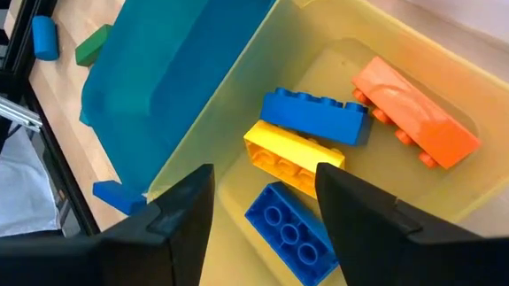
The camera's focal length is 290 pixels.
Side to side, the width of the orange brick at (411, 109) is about 24 millimeters.
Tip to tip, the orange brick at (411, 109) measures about 64 millimeters.
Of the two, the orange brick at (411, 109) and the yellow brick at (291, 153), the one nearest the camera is the orange brick.
